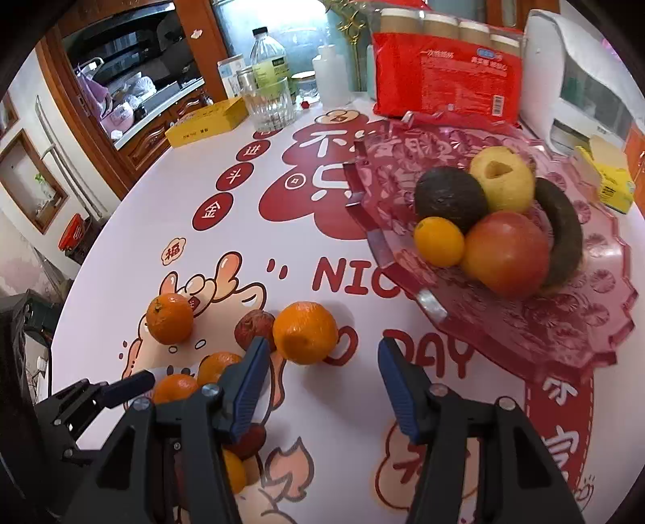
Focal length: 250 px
the dark red lychee @ (x=254, y=329) depth value = 158 mm
additional distance the yellow box @ (x=206, y=123) beyond pixel (x=452, y=97) = 118 mm
greater camera distance (the avocado @ (x=450, y=198), pixel (x=528, y=279)) = the avocado @ (x=450, y=198)
